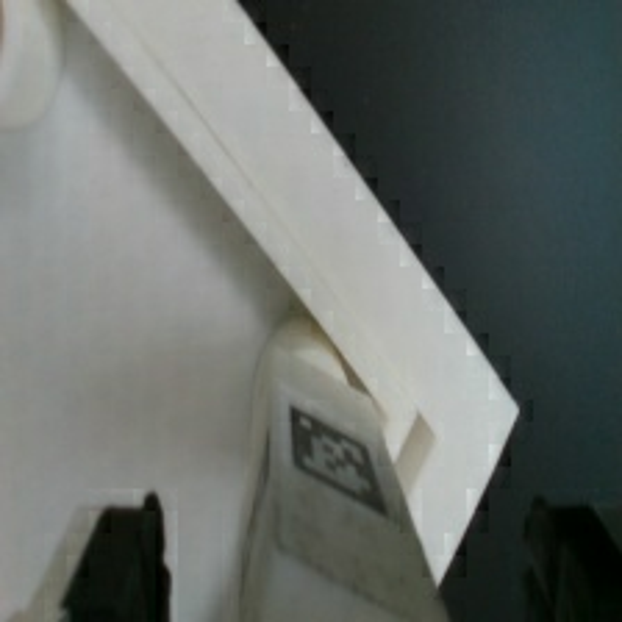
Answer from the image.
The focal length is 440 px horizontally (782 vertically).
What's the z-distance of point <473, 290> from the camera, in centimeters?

16.3cm

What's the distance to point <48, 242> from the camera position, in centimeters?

14.2cm

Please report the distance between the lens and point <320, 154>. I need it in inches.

4.8in

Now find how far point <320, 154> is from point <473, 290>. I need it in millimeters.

73mm

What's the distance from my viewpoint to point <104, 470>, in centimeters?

15.3cm

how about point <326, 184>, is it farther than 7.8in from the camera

no

